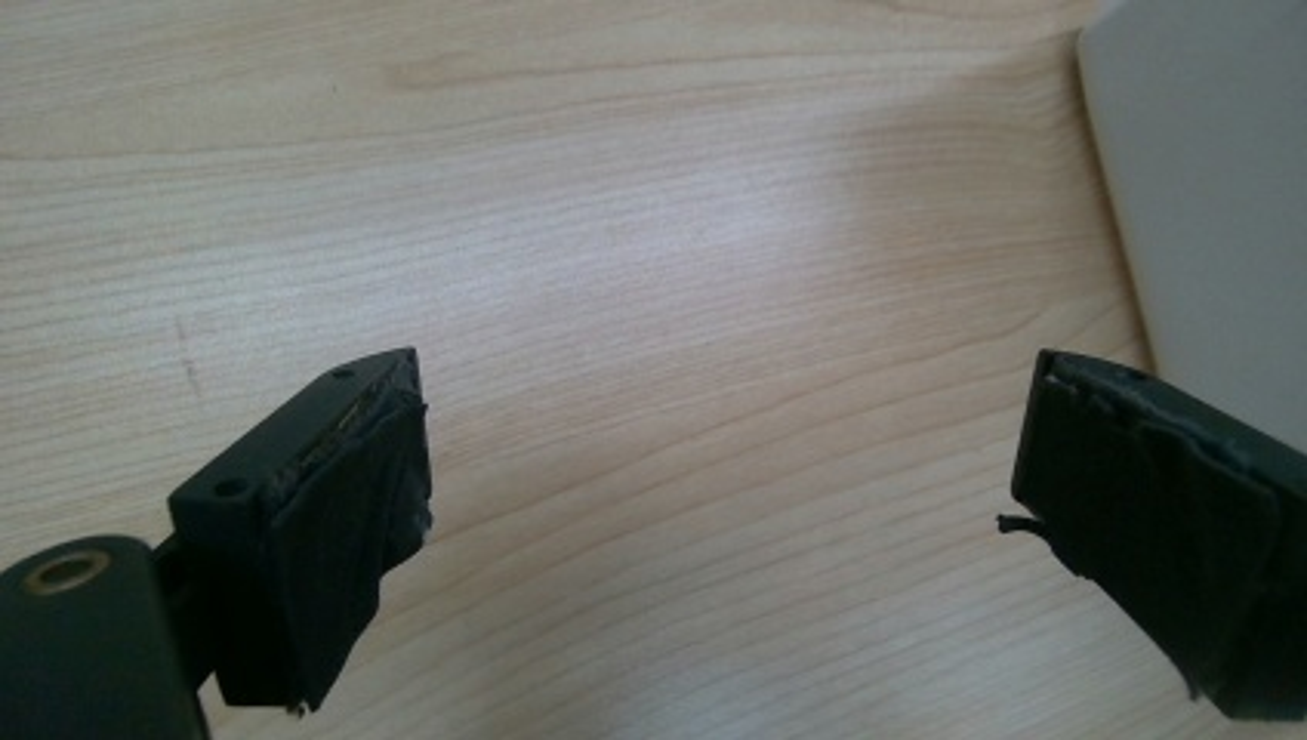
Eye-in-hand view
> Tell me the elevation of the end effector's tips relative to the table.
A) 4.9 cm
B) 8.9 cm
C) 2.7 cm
A
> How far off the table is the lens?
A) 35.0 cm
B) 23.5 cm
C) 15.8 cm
C
